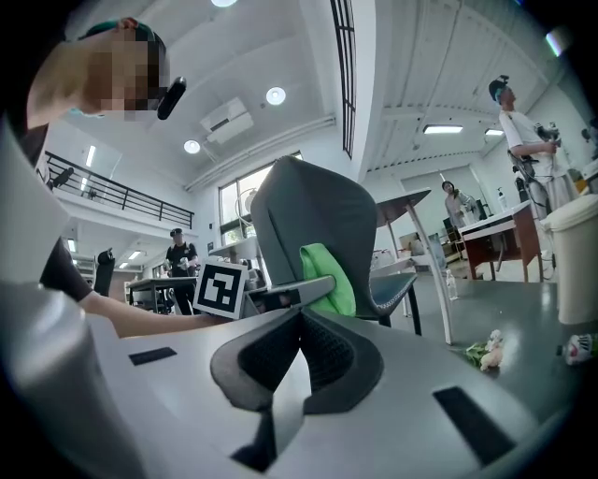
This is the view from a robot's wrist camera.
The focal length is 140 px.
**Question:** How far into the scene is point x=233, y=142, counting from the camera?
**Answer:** 4.43 m

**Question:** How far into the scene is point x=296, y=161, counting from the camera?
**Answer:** 0.30 m

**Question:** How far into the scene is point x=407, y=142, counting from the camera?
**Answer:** 2.46 m

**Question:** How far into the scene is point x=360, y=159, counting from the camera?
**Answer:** 2.69 m

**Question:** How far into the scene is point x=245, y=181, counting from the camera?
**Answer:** 5.04 m

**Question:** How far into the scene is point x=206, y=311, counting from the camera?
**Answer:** 0.14 m

